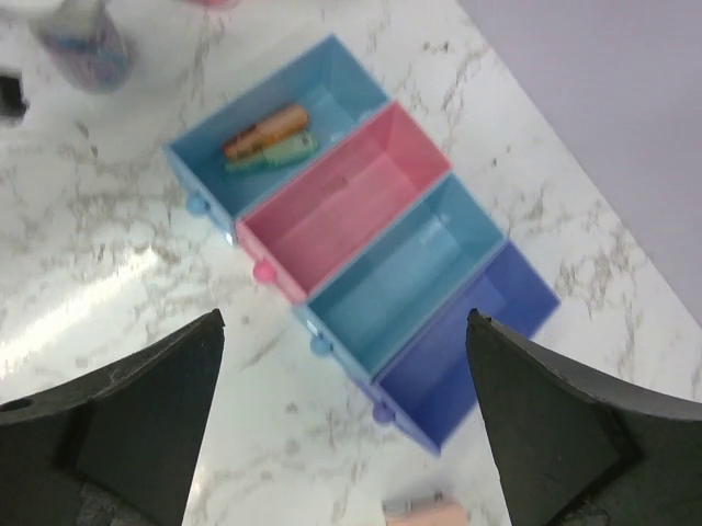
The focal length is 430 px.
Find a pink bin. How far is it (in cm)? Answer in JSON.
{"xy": [325, 216], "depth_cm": 39.2}
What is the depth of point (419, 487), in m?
0.381
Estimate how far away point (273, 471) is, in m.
0.354
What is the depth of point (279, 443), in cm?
35.8
